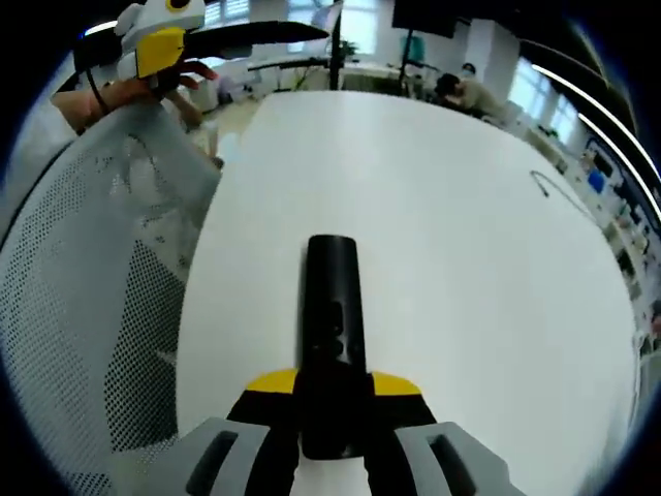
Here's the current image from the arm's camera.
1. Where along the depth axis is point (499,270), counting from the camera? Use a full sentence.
The estimated depth of point (499,270) from the camera is 17.2 centimetres.
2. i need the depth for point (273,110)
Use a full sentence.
Point (273,110) appears at a camera distance of 37.9 centimetres.
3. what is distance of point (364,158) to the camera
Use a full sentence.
The distance from the camera to point (364,158) is 25.6 centimetres.
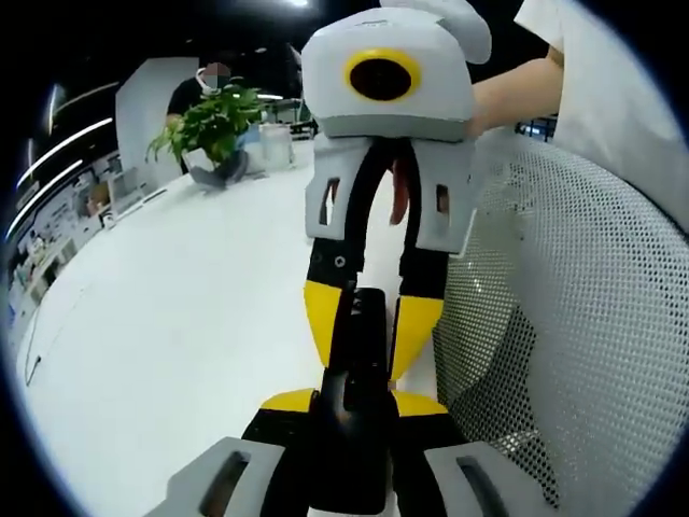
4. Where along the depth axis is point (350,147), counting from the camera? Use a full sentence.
The estimated depth of point (350,147) from the camera is 9.8 centimetres.
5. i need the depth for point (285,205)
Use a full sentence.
Point (285,205) appears at a camera distance of 34.8 centimetres.
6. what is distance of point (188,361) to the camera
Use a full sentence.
The distance from the camera to point (188,361) is 13.1 centimetres.
